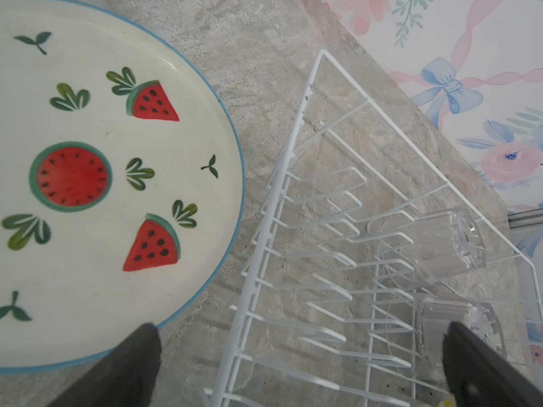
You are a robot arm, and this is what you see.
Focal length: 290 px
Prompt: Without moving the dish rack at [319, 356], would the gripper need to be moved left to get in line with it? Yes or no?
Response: no

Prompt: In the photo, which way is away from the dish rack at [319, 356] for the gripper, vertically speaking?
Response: up

